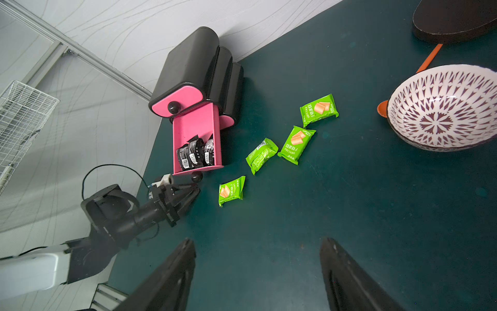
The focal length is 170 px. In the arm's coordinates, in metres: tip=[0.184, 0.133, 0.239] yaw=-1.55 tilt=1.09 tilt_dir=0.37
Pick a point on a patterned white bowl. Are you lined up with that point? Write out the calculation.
Patterned white bowl: pixel (440, 113)
Where the gripper would land if it went straight down: (337, 257)
Error right in the picture ≈ 0.183 m
Error up in the picture ≈ 0.172 m
Picture right, in the arm's axes = (cos(yaw), sin(yaw)) = (cos(-1.55), sin(-1.55)) = (0.021, -1.000)
Picture up, in the arm's axes = (-sin(yaw), cos(yaw)) = (1.000, 0.021)
Move = error right · picture right + error up · picture up = 0.183 · (0.021, -1.000) + 0.172 · (1.000, 0.021) = (0.176, -0.179) m
Goal = tip + move = (0.184, 0.133) + (0.176, -0.179) = (0.360, -0.046) m
Distance to move = √(0.176² + (-0.179)²) = 0.251 m
Lined up (within 0.02 m)? 0.251 ≥ 0.02, so no
